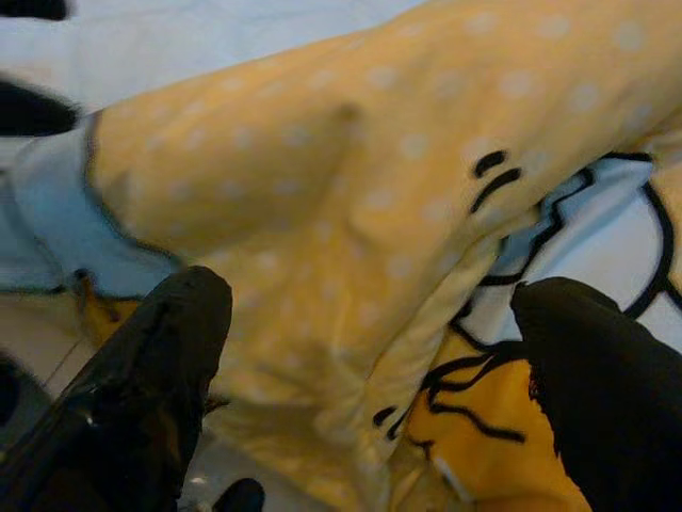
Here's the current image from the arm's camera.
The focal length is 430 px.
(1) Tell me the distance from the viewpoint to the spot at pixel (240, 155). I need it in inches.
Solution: 8.3 inches
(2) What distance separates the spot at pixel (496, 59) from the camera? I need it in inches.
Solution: 6.8 inches
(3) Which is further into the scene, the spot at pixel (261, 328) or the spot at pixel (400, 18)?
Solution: the spot at pixel (261, 328)
